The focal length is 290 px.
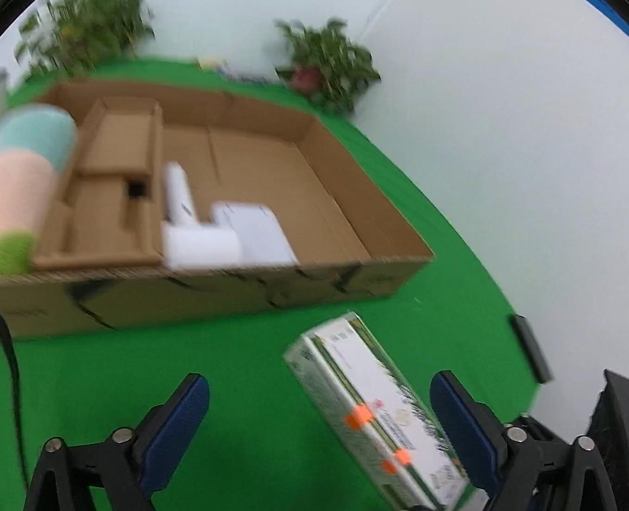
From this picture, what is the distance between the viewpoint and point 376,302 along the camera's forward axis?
1.106ft

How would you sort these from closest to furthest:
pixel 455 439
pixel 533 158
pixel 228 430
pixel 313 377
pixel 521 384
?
pixel 455 439 → pixel 228 430 → pixel 313 377 → pixel 521 384 → pixel 533 158

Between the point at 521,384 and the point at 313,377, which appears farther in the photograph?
the point at 521,384

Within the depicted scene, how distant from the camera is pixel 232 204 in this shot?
33.0 centimetres

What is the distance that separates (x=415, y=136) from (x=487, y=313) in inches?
28.01

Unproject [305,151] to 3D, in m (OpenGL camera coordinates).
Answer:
(-0.017, 0.206, -0.534)

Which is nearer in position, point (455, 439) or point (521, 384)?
point (455, 439)

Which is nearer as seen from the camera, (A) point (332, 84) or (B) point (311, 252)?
(B) point (311, 252)

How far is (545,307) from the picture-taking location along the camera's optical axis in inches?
22.16

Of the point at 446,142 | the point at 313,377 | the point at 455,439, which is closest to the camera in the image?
the point at 455,439

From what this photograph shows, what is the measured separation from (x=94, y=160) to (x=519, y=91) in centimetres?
102.2

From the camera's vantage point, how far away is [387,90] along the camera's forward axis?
3.405ft

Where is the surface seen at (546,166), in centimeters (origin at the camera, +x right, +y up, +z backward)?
(63.7, 27.5, -56.7)

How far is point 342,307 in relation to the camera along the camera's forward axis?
302mm

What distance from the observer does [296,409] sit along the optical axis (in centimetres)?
19.4

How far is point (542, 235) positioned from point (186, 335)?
821 mm

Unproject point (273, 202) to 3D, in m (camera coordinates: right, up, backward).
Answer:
(-0.054, 0.073, -0.376)

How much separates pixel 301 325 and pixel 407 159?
0.898 meters

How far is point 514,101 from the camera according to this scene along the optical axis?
0.620 m

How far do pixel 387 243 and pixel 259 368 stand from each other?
242mm

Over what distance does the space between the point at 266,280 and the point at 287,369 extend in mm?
75

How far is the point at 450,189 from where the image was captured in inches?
32.49

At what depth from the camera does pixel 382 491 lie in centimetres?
16.6
